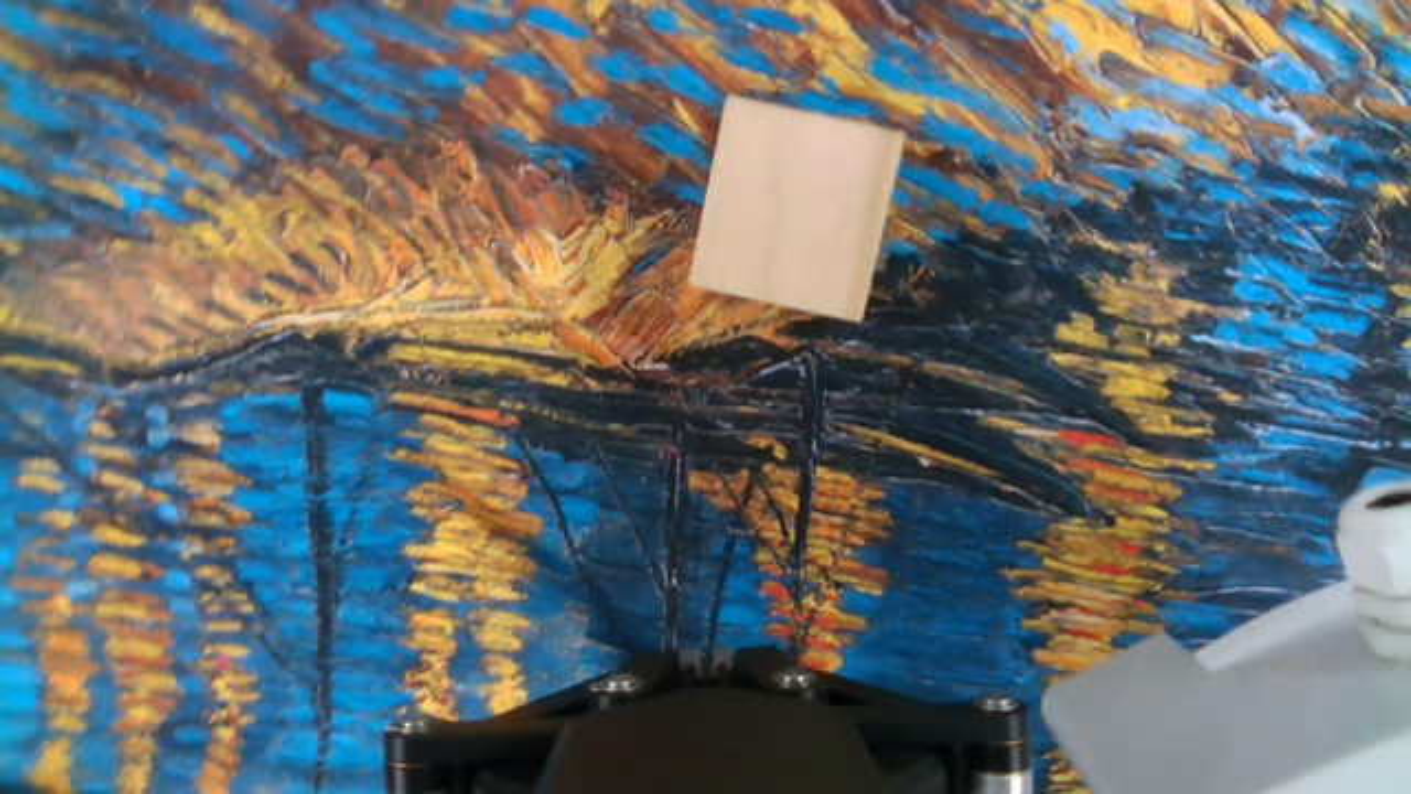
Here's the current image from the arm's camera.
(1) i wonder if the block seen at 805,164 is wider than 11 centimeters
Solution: nope
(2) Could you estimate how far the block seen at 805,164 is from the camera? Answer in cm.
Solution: I'd say 32.7 centimeters.
